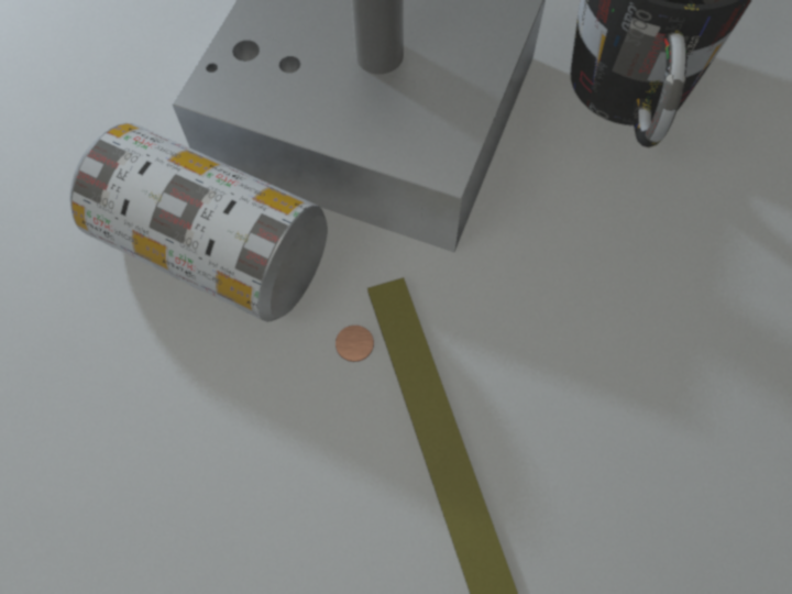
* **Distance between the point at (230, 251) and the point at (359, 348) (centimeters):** 8.9
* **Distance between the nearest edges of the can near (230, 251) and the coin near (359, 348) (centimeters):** 2.8
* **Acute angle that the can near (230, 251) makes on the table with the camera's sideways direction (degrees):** 27
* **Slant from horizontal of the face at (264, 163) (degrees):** 90
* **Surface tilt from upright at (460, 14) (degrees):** 90
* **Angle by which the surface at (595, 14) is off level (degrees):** 86
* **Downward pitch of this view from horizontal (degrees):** 66
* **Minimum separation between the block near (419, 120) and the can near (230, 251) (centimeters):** 1.1
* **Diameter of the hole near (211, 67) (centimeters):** 0.7
